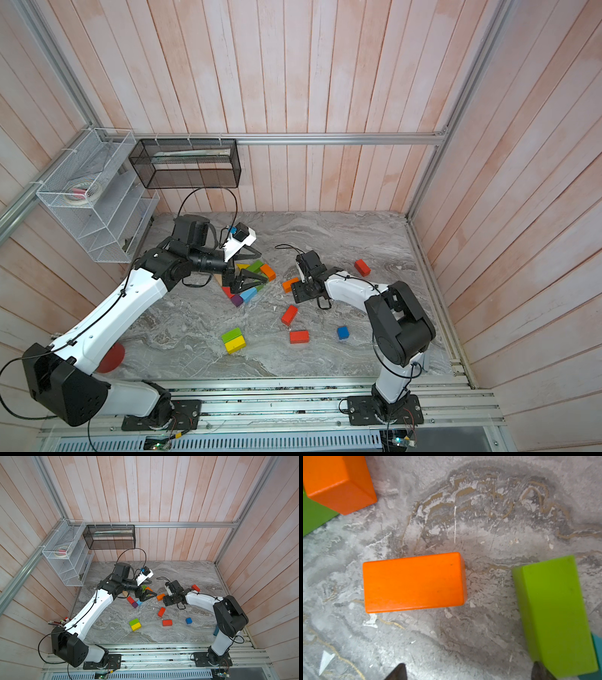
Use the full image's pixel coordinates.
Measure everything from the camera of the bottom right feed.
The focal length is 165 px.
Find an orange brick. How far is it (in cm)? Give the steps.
Location: (414, 582)
Edge pixels: (364, 587), (465, 578)
Size in the image = √((465 - 364)² + (587 - 578)²) = 101 px
Real size ≈ 6.2 cm
Distance = focal length · real size / size in the image = 165 · 6.2 / 101 = 10.1 cm
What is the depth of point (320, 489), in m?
0.102
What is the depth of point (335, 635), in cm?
13.1
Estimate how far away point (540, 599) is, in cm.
9.2
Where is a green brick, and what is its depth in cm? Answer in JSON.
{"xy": [554, 614], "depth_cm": 9.1}
